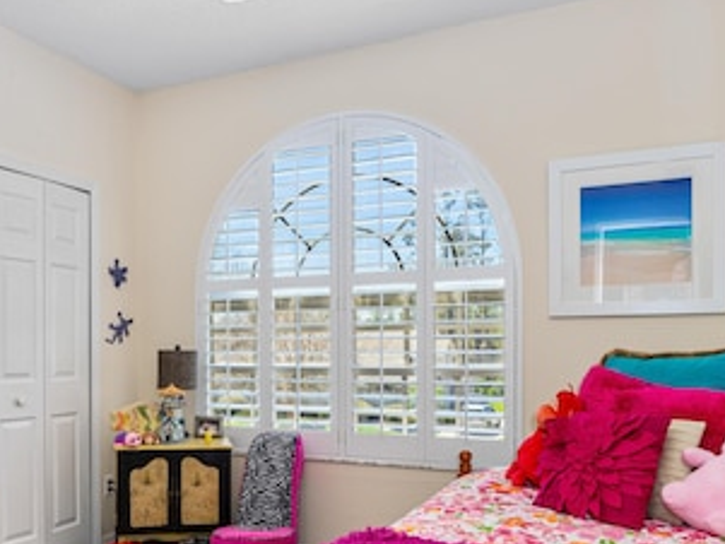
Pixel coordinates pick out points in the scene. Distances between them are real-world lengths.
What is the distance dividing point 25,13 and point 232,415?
7.48 ft

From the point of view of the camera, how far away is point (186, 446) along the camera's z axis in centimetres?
377

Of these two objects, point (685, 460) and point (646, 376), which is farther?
point (646, 376)

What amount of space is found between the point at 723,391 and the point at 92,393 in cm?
307

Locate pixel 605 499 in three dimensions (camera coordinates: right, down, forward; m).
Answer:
(0.72, 0.69, 2.25)

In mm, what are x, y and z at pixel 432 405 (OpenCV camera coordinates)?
(336, 670, 3670)

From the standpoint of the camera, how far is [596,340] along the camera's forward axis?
11.3ft

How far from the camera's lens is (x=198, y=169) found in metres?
4.33

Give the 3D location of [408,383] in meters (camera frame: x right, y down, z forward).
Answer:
(0.22, 0.57, 3.74)

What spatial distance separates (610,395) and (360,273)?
1.60 metres

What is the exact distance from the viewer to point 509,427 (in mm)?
3527

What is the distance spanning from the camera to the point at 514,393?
3.53 meters

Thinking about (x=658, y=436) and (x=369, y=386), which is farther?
(x=369, y=386)

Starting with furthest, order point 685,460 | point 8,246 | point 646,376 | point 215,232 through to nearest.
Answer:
point 215,232
point 8,246
point 646,376
point 685,460

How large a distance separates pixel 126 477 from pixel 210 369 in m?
0.80

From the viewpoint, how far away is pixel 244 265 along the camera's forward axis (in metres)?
4.15

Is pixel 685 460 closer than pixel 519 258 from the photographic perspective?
Yes

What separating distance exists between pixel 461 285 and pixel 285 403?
113 centimetres

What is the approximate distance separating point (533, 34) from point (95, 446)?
3.12 m

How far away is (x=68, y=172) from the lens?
396 cm

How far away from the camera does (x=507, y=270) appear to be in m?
3.62

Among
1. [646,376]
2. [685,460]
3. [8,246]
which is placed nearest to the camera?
[685,460]

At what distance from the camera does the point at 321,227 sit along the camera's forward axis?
3988mm
